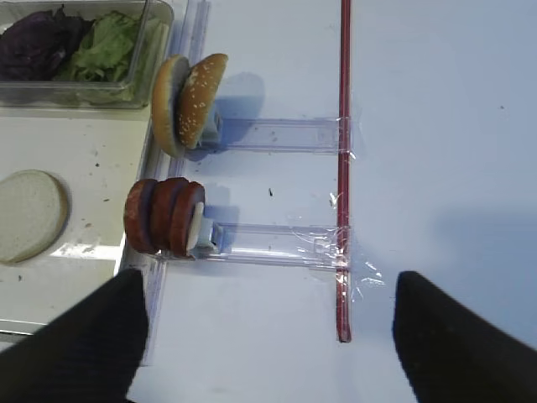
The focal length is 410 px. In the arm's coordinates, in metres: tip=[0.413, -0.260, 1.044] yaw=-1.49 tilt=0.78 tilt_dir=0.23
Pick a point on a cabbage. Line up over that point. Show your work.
Cabbage: pixel (42, 41)
Where the gripper would land: (310, 338)
Error right in the image: about -0.263 m
Error up in the image: about 0.287 m
Image right, in the arm's axes = (cos(yaw), sin(yaw)) = (cos(-1.49), sin(-1.49)) = (0.081, -0.997)
Image up, in the arm's axes = (-sin(yaw), cos(yaw)) = (0.997, 0.081)
Move = error right * image right + error up * image up = -0.263 * (0.081, -0.997) + 0.287 * (0.997, 0.081) = (0.265, 0.285) m
New position = tip + move = (0.413, -0.260) + (0.265, 0.285) = (0.678, 0.025) m
Length of the move = sqrt(0.265^2 + 0.285^2) = 0.389 m
Lined up already (within 0.02 m)? 0.389 >= 0.02, so no
